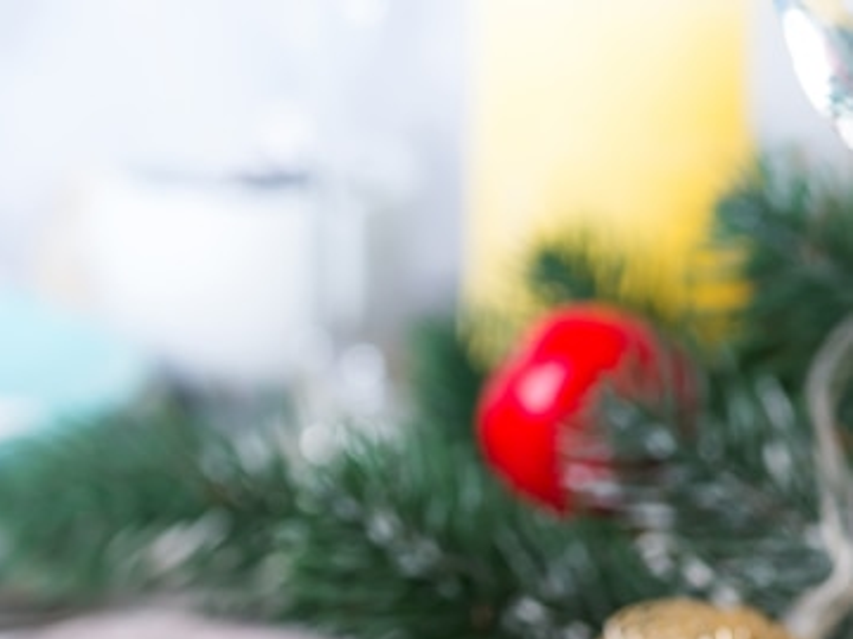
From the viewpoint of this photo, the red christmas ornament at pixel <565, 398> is 77.5 centimetres away.
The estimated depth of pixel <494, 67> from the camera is 90.9 centimetres.
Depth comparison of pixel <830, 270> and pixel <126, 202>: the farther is pixel <126, 202>.
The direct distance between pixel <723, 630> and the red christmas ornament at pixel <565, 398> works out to 16.3 centimetres.
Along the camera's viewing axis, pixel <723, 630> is 62.4 centimetres out.
